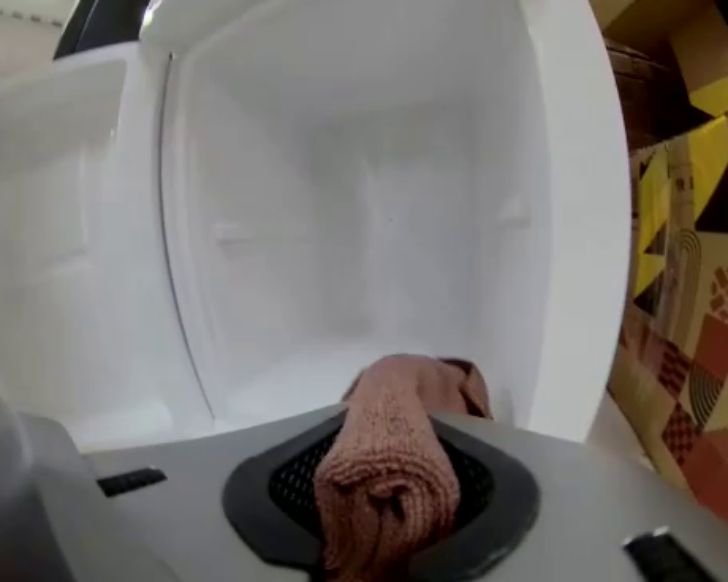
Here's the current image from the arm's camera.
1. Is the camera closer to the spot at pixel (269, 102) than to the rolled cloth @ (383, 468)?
No
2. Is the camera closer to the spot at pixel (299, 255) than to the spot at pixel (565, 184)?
No
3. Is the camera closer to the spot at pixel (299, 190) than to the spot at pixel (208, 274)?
No
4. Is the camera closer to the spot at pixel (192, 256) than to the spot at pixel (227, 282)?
Yes
